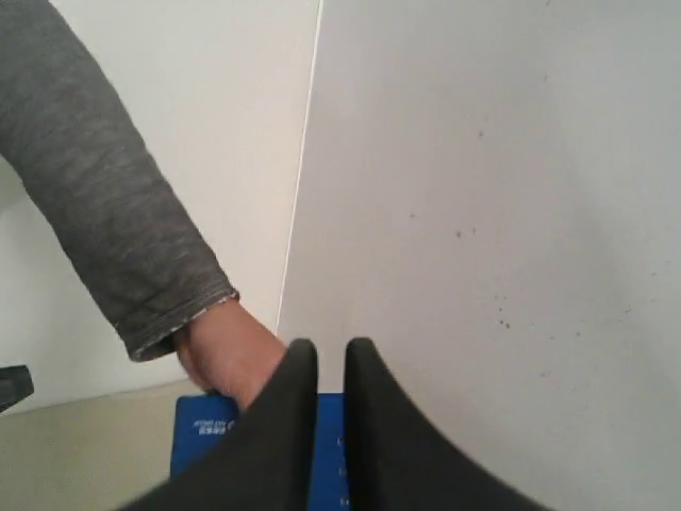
How far is the point at (208, 159) from where the picture was taken? Answer: 833 mm
For this image, determine the depth of the point at (455, 470). Answer: 69 mm
Ranking the point at (501, 446) and the point at (671, 461) by distance from the camera, which comes out farther? Answer: the point at (501, 446)
Quick one: depth of the point at (422, 306)? Answer: 770 mm
Find which of the point at (588, 224) and the point at (445, 208) lies farther from the camera. Answer: the point at (445, 208)
Not the pixel distance, the real one: how far is the point at (208, 159) from the point at (445, 208)? Answer: 380 mm
